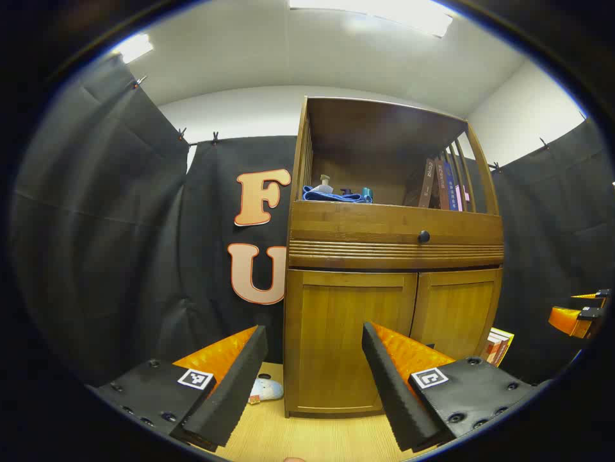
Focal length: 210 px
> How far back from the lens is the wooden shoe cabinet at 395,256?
Approximately 37.6 cm.
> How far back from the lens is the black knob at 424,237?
Approximately 36.4 cm.
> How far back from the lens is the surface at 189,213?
Approximately 95.7 cm.
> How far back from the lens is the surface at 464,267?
Approximately 35.2 cm.
